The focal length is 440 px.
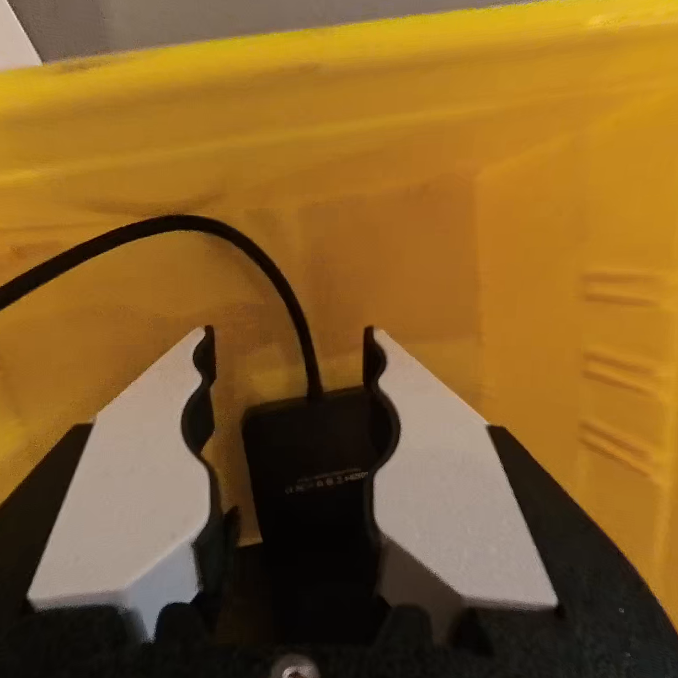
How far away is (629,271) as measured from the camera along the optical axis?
127 millimetres

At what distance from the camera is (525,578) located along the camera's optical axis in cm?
6.5

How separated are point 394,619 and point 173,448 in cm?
4.9

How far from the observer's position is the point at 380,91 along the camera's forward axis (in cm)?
7.9

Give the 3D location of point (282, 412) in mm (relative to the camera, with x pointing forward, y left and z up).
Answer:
(163, 23, -29)

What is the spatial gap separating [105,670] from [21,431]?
0.14 metres

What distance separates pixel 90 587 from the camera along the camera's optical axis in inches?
2.20

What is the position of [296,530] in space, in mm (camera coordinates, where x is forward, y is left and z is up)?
(173, 19, -79)

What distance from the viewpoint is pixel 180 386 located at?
0.325 ft

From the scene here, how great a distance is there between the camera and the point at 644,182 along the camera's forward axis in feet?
0.39

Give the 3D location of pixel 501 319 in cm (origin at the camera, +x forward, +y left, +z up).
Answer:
(17.7, -5.9, 0.6)

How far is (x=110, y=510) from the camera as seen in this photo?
0.221 ft

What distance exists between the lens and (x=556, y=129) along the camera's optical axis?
0.423ft

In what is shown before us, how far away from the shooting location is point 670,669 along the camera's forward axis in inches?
2.23
